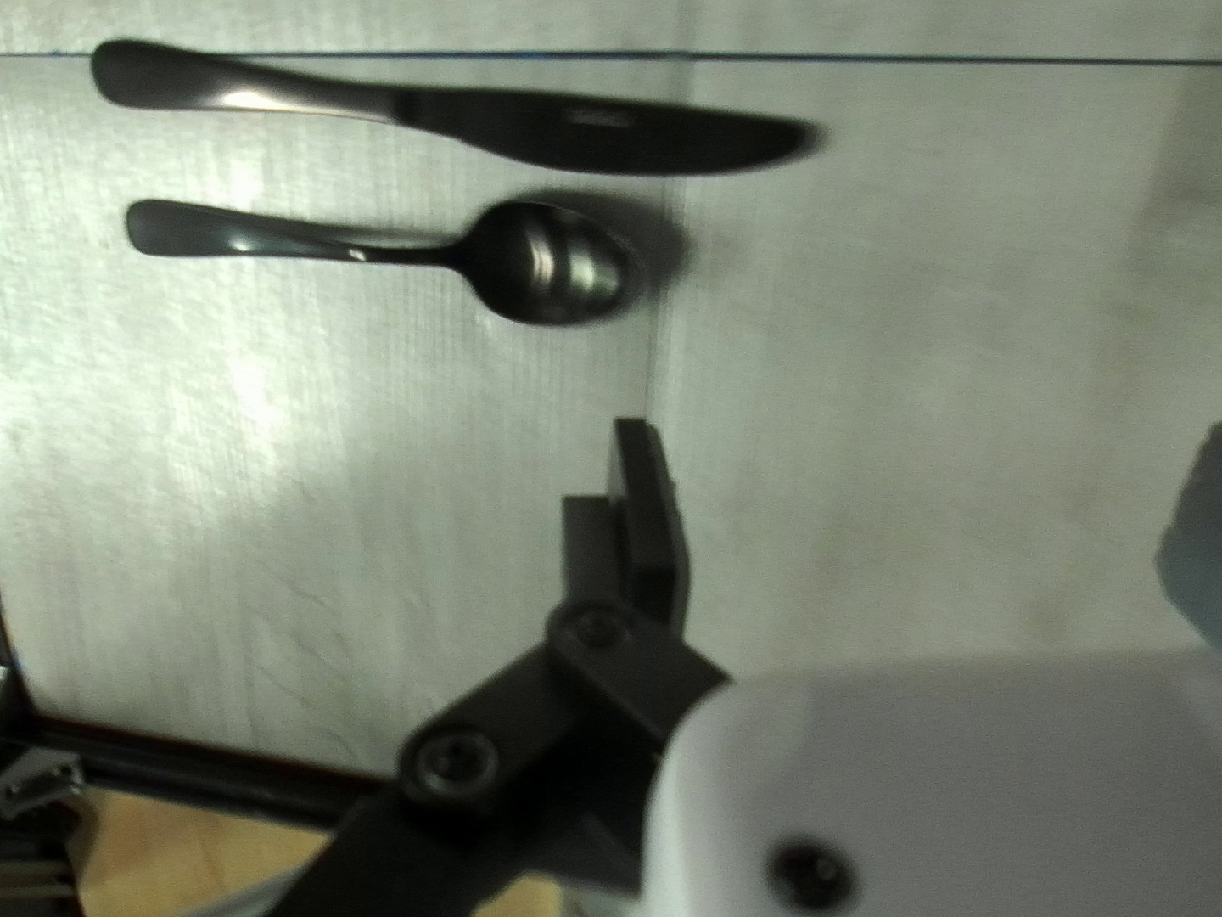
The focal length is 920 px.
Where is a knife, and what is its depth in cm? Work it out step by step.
Pixel: (546, 128)
Endpoints: (93, 74), (786, 158)
Size in pixels = √((786 − 93)² + (158 − 74)²) = 698 px
Real size ≈ 23.3 cm
Depth = focal length × real size ÷ size in pixels = 920 × 23.3 ÷ 698 = 30.7 cm
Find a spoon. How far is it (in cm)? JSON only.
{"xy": [546, 266], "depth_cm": 29.0}
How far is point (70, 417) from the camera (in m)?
0.38
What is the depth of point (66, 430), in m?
0.39
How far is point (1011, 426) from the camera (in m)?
0.28
